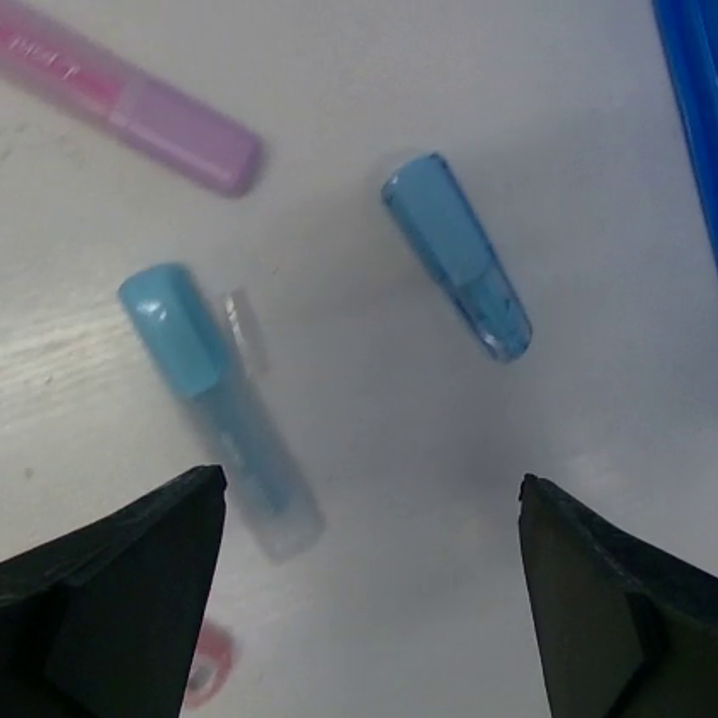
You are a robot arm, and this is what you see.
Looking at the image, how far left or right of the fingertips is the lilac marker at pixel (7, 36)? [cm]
11.6 cm left
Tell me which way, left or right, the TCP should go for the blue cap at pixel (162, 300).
left
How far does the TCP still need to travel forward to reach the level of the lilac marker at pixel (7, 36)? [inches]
5.4 in
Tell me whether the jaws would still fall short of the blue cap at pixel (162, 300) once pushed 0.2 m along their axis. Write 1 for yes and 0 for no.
0
